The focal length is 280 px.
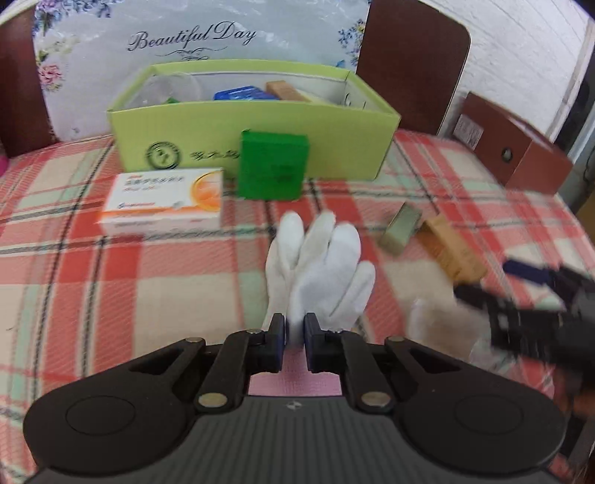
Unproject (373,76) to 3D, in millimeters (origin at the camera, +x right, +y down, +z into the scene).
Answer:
(124, -273, 356)

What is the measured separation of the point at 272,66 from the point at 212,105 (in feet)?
0.556

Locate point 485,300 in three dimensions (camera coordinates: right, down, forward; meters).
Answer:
(0.132, 0.033, 0.156)

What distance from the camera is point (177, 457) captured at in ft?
0.127

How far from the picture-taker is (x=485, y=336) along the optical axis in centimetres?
20.3

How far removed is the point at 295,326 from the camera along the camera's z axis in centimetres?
14.3

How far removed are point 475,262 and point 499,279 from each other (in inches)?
2.66

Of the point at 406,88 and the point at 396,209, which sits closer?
the point at 396,209

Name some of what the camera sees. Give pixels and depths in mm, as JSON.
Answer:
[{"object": "white-and-orange medicine box", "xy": [166, 199], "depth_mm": 216}, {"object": "dark green box", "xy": [273, 165], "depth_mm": 234}, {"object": "light green open box", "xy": [211, 127], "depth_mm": 217}, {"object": "pink cuff", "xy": [295, 379], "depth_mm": 164}]

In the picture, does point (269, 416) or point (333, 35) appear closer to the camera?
point (269, 416)

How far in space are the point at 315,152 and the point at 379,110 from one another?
3.70 inches

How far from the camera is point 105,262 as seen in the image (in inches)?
7.56

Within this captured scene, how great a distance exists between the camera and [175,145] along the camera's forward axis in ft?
0.735

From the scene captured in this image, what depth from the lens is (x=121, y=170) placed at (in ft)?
0.850

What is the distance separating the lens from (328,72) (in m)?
0.325

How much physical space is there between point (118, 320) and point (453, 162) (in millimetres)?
484

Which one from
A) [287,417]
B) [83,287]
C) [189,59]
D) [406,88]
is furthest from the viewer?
[406,88]

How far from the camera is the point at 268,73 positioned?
12.39 inches
